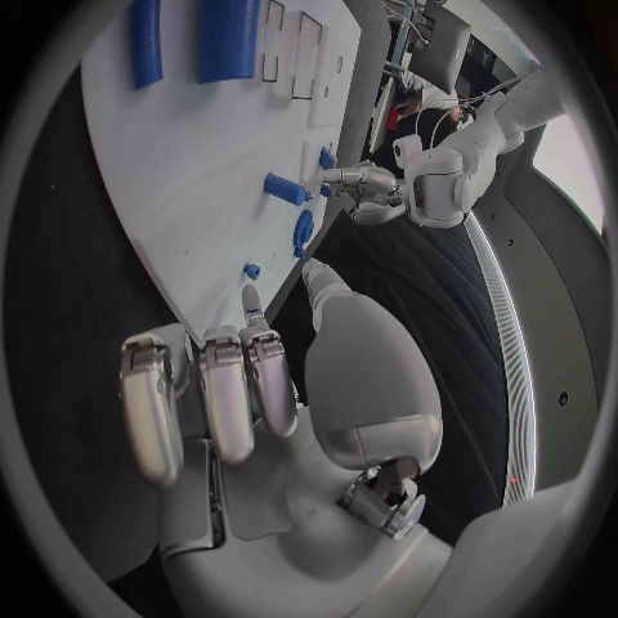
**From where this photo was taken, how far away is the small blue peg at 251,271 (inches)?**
6.6in.

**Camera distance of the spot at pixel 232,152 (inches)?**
About 3.9in.

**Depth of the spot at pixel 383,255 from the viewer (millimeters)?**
Around 1037mm.

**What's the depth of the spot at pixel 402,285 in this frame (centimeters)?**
Close to 95.1cm.

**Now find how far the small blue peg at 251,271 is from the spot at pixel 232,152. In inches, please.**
3.6in or so.

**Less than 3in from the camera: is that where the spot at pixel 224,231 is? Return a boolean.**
false

